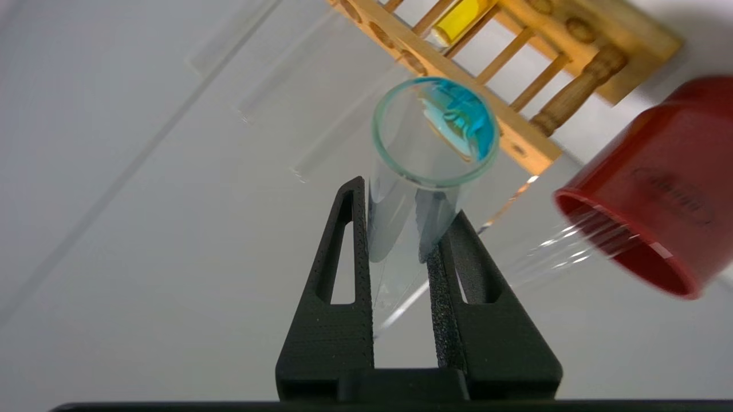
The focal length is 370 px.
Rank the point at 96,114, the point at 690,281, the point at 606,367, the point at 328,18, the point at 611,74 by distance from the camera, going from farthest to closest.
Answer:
the point at 96,114 > the point at 328,18 > the point at 606,367 > the point at 611,74 > the point at 690,281

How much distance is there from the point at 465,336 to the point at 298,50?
478 mm

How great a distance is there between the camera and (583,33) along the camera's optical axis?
211 millimetres

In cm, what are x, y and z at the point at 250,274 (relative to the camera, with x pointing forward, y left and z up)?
(46.8, 14.2, -9.1)

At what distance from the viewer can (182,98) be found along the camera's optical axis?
0.51 m

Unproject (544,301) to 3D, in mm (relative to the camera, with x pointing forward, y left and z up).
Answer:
(386, -191, -103)

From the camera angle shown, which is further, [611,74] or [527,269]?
[527,269]

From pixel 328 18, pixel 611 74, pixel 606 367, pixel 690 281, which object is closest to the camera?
pixel 690 281

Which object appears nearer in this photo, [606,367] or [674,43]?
[674,43]

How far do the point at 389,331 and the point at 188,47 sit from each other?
18.32 inches

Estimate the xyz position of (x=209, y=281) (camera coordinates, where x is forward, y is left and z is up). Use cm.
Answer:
(47.9, 19.9, -10.1)

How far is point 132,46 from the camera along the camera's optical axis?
529 millimetres

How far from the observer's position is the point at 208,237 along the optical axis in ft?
1.59

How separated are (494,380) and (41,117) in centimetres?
72.7

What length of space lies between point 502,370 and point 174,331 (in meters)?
0.52

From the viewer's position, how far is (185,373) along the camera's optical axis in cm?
47.2

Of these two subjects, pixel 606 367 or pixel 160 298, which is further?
pixel 160 298

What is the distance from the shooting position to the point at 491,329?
0.07 meters

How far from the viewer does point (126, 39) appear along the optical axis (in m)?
0.53

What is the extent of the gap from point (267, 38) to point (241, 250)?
0.930 ft

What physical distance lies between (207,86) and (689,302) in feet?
2.00

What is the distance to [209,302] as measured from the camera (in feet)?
1.56

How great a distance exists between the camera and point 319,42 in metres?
0.47
